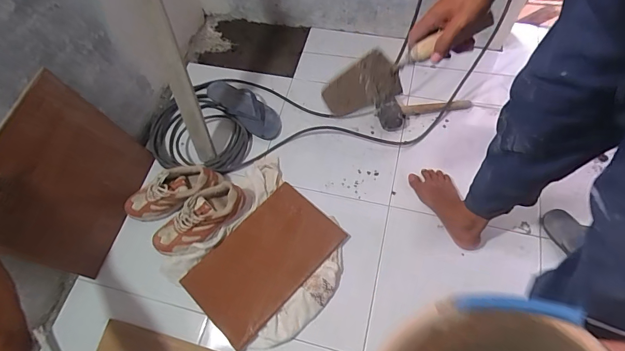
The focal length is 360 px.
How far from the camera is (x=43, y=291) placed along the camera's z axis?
954 mm

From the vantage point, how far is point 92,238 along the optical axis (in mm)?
1024

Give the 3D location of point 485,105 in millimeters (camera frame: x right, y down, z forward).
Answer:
(549, -221, 1153)

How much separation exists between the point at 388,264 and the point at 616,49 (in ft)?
2.218

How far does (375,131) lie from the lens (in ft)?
3.772

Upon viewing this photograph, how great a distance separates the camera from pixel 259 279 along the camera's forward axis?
0.950m

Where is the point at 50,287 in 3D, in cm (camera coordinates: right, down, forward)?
(-69.4, 29.6, 96.5)

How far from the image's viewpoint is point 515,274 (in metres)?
0.940

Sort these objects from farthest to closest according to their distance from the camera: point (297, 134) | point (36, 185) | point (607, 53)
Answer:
point (297, 134) → point (36, 185) → point (607, 53)

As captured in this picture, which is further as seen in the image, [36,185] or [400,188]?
[400,188]

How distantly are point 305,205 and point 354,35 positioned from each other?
0.692 meters

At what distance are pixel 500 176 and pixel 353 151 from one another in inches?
18.80

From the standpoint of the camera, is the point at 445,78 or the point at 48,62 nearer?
the point at 48,62

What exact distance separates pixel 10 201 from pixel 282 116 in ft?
2.398

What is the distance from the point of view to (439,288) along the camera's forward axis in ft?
3.127

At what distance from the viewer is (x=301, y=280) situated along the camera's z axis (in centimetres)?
94.5

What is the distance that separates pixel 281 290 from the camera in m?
0.935

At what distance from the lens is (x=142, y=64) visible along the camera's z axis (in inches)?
44.79

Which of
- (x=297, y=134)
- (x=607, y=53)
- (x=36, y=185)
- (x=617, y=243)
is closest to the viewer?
(x=617, y=243)

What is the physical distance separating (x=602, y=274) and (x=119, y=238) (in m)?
1.087

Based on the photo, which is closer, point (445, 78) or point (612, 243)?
point (612, 243)

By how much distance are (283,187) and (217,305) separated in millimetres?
367

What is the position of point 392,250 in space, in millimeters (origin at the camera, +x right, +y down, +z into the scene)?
(216, 203, 989)
